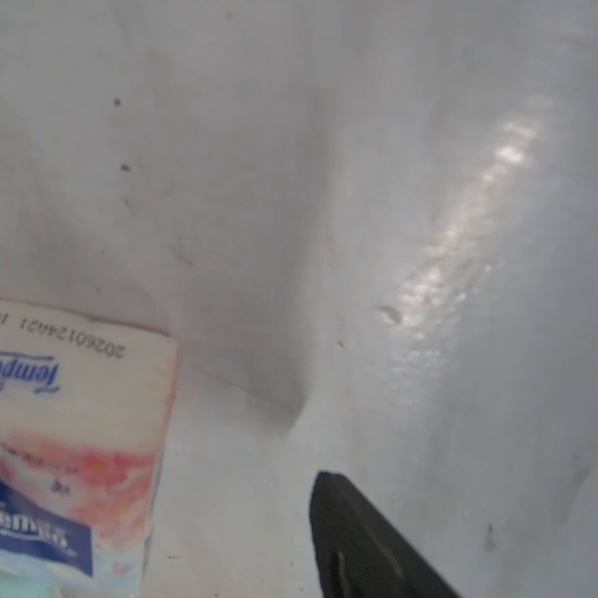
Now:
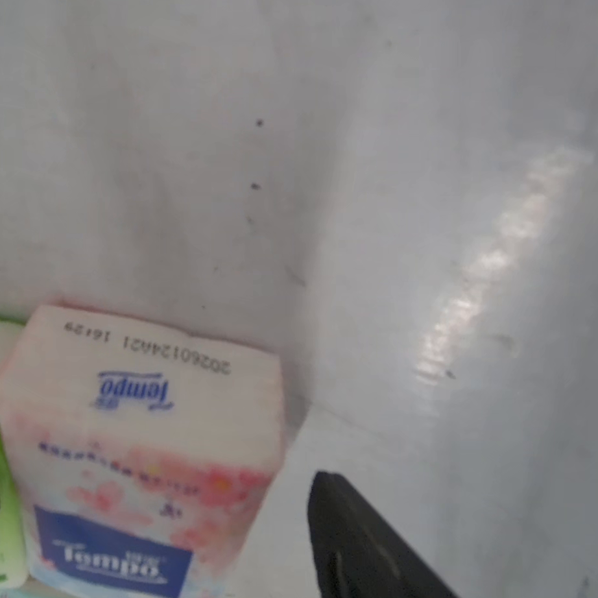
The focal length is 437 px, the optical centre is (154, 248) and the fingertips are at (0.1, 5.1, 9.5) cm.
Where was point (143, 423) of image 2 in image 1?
[27, 406]
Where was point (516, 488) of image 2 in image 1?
[417, 446]
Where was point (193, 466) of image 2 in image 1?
[71, 449]
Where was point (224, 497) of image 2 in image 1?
[103, 478]
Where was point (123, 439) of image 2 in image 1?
[6, 421]
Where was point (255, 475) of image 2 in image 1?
[129, 457]
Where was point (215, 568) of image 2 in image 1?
[117, 543]
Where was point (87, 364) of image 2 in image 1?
out of view
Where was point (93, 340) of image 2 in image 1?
out of view
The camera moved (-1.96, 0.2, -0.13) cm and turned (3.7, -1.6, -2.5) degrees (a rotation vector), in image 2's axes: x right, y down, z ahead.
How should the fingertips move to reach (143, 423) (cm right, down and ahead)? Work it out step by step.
In image 1: (27, 406)
Lens distortion: small
Without the rotation = (27, 406) rotated by (-3.7, 1.6, 2.5) degrees = (30, 432)
Disparity in x = 30 - 143 = -113 px
Pixels from centre = 30 - 154 = -124 px
Depth = (focal length × move right - pixels from centre × move ahead) / disparity = (437 × (-1.96) - (-124) × (-0.13)) / (-113) = (-856.52 - 16.12) / (-113) = -872.64 / (-113) = 7.7 cm
Right of the camera ≈ -0.2 cm
Down from the camera ≈ 2.9 cm
Offset = (right, down, depth) - fingertips = (-0.2, 2.9, 7.7) - (0.1, 5.1, 9.5) = (-0.3, -2.2, -1.8) cm
Would the fingertips close on that exact spot? no
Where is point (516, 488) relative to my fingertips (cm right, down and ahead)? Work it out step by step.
In image 1: (417, 446)
Lens distortion: small
Without the rotation = (417, 446) rotated by (-3.7, 1.6, 2.5) degrees = (433, 497)
Disparity in x = 433 - 516 = -83 px
Pixels from centre = 433 - 154 = 279 px
Depth = (focal length × move right - pixels from centre × move ahead) / disparity = (437 × (-1.96) - 279 × (-0.13)) / (-83) = (-856.52 - (-36.27)) / (-83) = -820.25 / (-83) = 9.9 cm
Right of the camera ≈ 8.2 cm
Down from the camera ≈ 5.1 cm
Offset = (right, down, depth) - fingertips = (8.2, 5.1, 9.9) - (0.1, 5.1, 9.5) = (8.1, 0.0, 0.4) cm
Would the fingertips close on that exact spot? no
